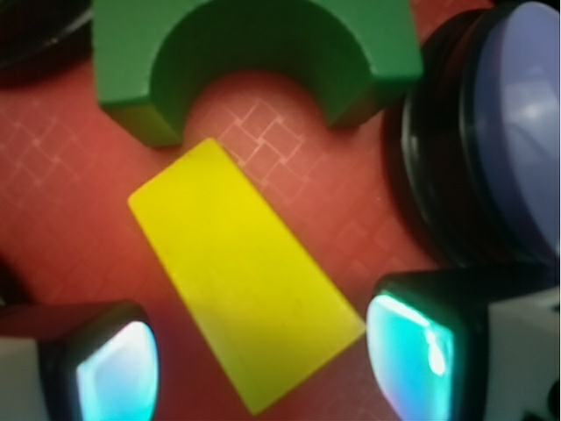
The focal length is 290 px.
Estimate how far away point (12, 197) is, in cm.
7.7
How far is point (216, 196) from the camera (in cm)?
7.1
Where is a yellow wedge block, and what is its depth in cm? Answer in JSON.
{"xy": [269, 313], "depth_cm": 6.1}
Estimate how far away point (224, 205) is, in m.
0.070
